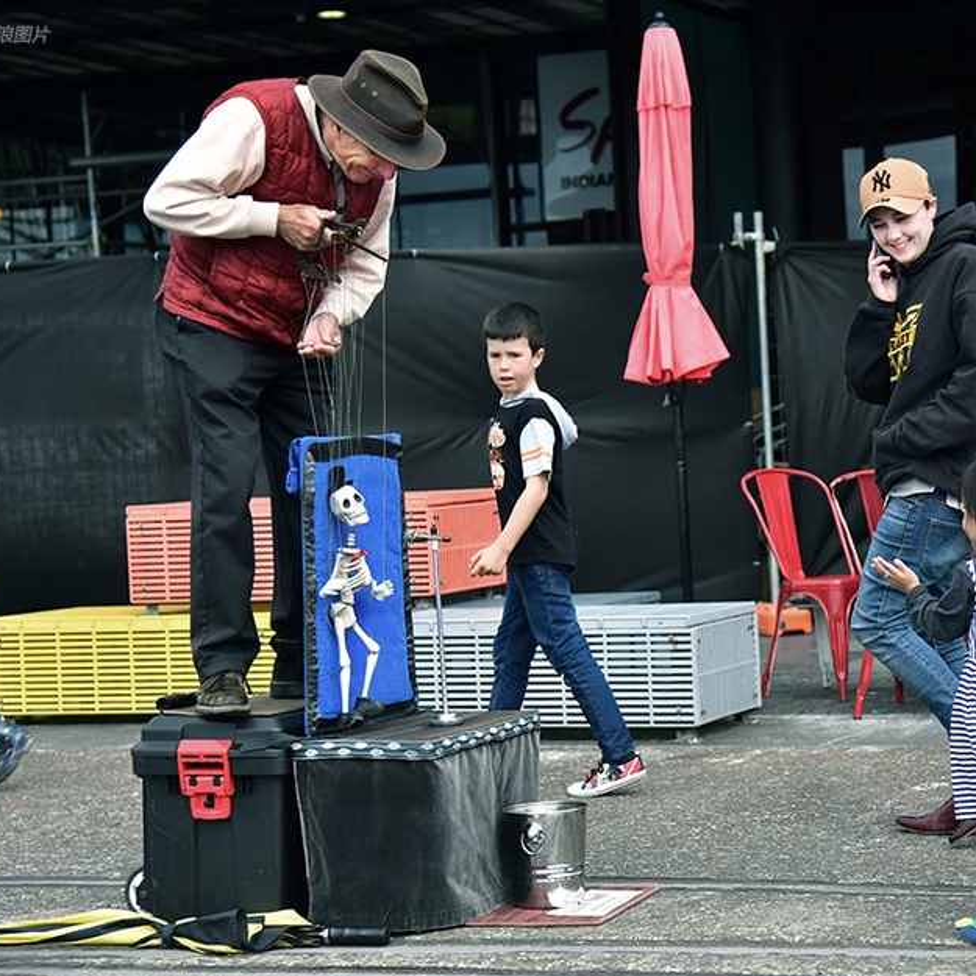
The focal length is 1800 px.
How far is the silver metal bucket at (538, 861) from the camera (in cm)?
445.3
